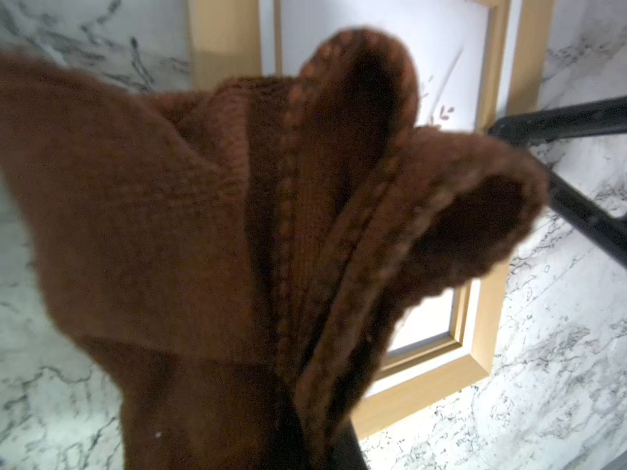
**Please verify whether the lens is less than 3.4 centimeters from the spot at (71, 48). True or false?**
false

**How far apart are the spot at (17, 223) and the spot at (71, 48) in real space, point to point? I need it in cm. Leave out the unit.**
4.5

**Which is more close to camera, the spot at (70, 400) or the spot at (463, 43)?**
spot at (70, 400)

**How far back is the spot at (425, 51) relative to the spot at (17, 223), as seen by the camera? I need it in cm. Leave out the unit.**
3.5

**Estimate the camera's range to the spot at (28, 47). I need it in cm. Leave out the unit.**
6.3

**What's the camera depth reading for the spot at (483, 112)? I need it in cm. Leave out the unit.**
12.2

